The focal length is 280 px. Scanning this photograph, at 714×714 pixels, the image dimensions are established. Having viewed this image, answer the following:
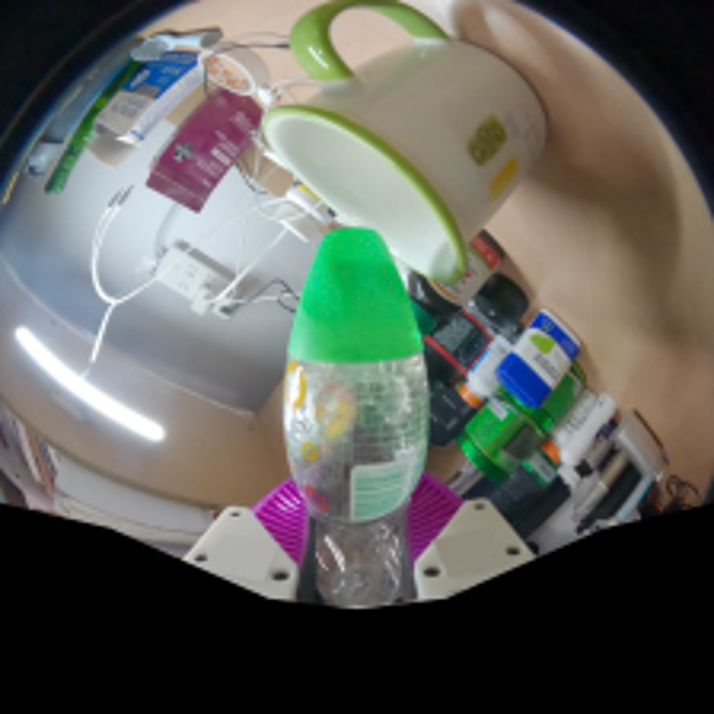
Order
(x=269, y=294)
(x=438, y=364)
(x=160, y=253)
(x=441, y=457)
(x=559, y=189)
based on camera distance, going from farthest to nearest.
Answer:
(x=441, y=457), (x=269, y=294), (x=160, y=253), (x=438, y=364), (x=559, y=189)

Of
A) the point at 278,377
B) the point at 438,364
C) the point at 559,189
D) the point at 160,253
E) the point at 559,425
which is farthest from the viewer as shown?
the point at 278,377

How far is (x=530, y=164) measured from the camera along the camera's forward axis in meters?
0.07

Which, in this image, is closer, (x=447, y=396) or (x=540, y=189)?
(x=540, y=189)

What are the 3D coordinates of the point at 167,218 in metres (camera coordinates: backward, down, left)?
(-0.381, -0.258, 0.357)

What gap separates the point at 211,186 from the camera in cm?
27.2

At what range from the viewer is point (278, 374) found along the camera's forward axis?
2.254 feet

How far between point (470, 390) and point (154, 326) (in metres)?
0.61

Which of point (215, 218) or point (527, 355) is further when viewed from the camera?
point (215, 218)

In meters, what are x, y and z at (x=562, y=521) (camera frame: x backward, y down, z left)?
(-0.431, 0.401, -0.497)

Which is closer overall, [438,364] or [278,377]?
[438,364]

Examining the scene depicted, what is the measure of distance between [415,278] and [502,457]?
22.1 centimetres

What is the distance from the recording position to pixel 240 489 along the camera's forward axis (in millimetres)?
366

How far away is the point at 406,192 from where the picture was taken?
0.420ft

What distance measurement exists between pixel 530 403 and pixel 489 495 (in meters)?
0.38

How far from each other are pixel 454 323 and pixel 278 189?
321 mm

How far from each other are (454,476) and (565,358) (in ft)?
1.56

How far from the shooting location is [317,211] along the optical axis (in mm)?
247

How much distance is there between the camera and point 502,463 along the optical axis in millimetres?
274

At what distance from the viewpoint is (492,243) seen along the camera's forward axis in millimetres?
208

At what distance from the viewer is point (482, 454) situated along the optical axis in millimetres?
285

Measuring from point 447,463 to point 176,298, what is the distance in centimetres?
71.8

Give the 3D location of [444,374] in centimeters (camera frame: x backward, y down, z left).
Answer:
(-38.6, 2.7, -12.5)
